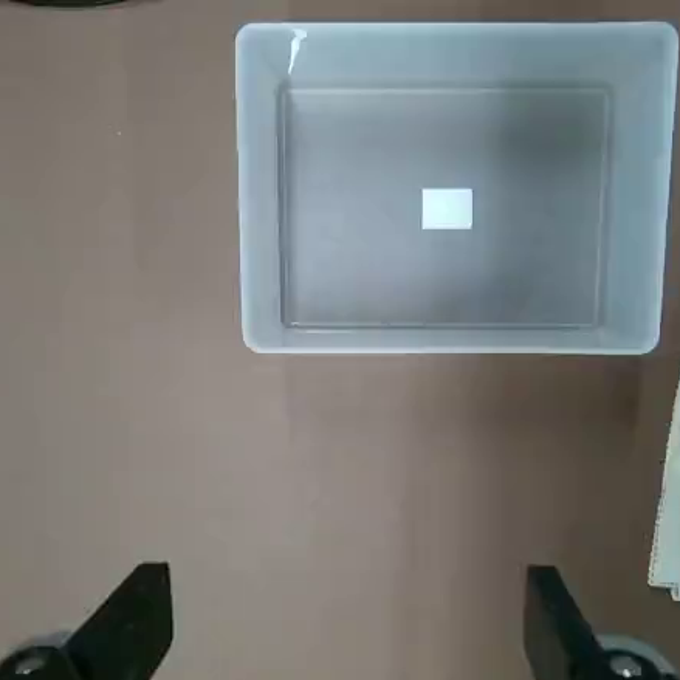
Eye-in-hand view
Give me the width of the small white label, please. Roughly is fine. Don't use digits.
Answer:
forty-five millimetres
